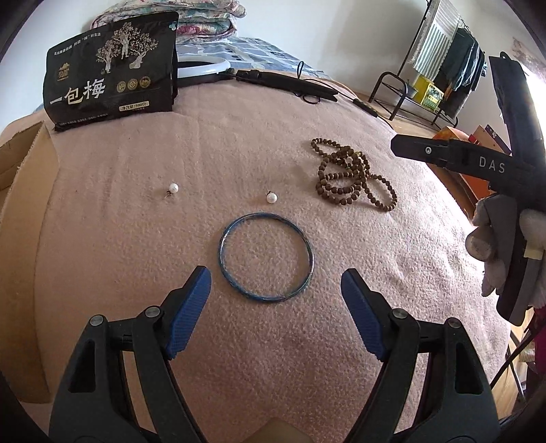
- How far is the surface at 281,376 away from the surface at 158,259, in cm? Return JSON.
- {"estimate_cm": 11.3}
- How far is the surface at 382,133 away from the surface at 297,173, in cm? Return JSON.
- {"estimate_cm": 26.4}
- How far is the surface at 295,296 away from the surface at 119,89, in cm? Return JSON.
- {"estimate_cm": 32.8}
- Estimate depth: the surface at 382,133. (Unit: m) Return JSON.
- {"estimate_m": 0.353}
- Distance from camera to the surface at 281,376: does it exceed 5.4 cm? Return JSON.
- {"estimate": true}
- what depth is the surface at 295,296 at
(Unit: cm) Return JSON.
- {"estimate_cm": 13.7}
